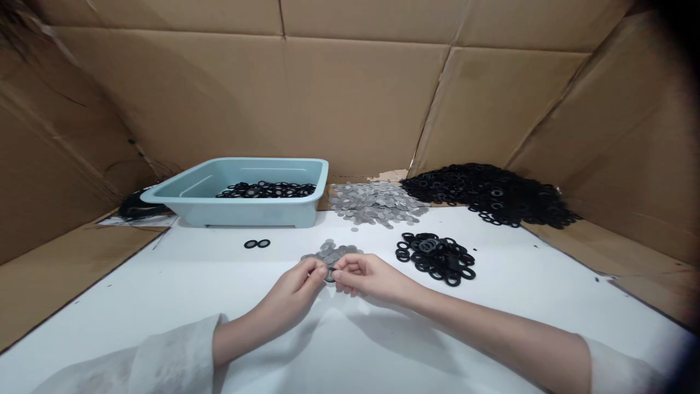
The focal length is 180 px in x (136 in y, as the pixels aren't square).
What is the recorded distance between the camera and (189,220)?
383 mm

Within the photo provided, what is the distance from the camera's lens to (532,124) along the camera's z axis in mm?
503

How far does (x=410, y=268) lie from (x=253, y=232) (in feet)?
1.055

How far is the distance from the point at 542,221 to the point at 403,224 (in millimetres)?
333

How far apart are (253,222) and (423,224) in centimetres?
38.7

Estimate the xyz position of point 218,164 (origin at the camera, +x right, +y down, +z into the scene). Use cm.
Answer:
(-32.5, -10.5, 46.0)

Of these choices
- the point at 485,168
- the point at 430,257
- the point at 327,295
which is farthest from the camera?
the point at 485,168

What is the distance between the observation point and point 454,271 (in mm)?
288

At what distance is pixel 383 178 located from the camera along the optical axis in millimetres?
616

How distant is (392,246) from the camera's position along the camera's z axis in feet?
1.130

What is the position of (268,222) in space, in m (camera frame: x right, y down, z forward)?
(-0.164, 0.084, 0.386)

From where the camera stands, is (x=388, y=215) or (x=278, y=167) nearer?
(x=388, y=215)

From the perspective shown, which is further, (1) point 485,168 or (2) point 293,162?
(1) point 485,168

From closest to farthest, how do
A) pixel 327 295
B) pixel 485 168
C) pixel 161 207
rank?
pixel 327 295 → pixel 161 207 → pixel 485 168

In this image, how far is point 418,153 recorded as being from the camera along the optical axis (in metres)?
0.543

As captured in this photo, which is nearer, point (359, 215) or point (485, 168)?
point (359, 215)

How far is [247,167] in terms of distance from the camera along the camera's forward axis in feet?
1.633

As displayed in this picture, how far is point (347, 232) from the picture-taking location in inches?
14.94

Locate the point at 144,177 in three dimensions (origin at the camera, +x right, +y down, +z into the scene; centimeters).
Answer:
(-57.1, -6.4, 50.5)

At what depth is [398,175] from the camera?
0.665 meters

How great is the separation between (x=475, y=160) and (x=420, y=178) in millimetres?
207

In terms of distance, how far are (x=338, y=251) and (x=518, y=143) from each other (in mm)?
688

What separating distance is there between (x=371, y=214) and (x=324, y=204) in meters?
0.131
